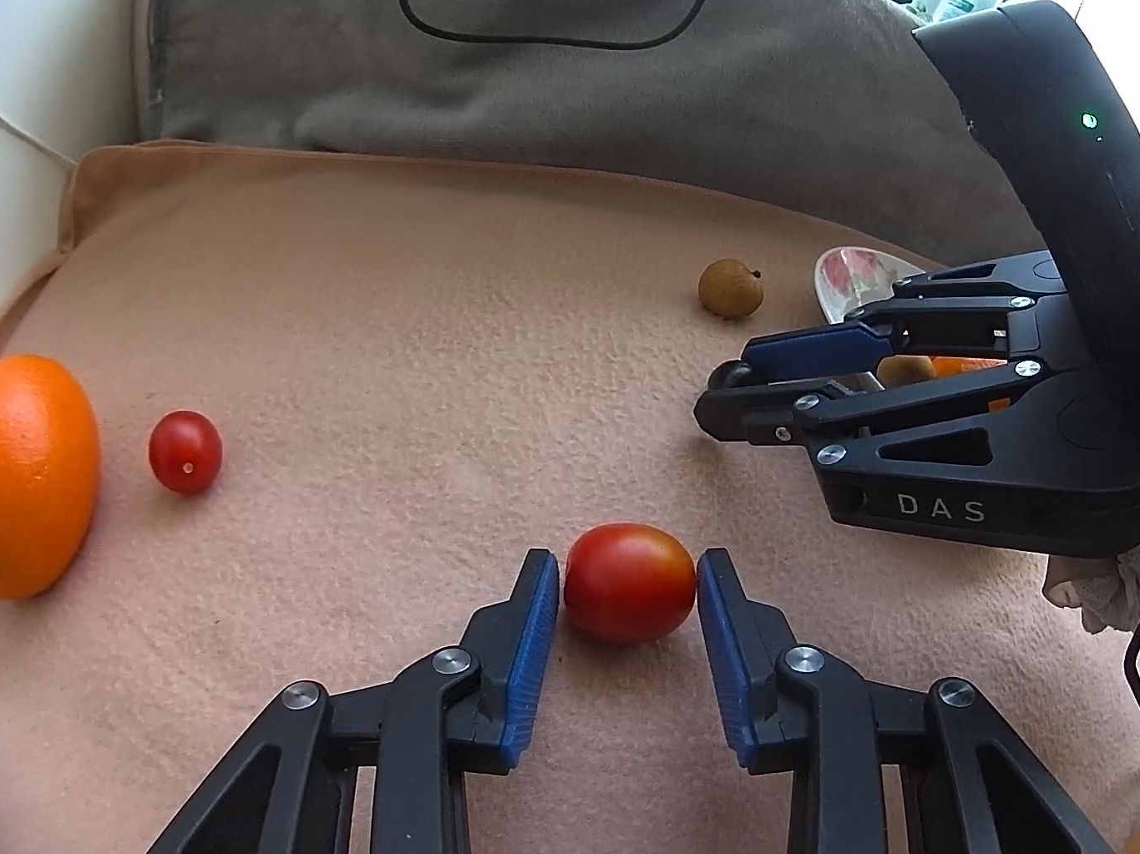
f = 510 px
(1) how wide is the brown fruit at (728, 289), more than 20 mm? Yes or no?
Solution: yes
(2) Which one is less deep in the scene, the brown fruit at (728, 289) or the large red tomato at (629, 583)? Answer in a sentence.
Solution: Between the brown fruit at (728, 289) and the large red tomato at (629, 583), the one closer to the camera is the large red tomato.
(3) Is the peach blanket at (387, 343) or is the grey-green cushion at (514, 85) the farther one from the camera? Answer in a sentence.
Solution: Checking the peach blanket at (387, 343) against the grey-green cushion at (514, 85), the farther from the camera turns out to be the grey-green cushion.
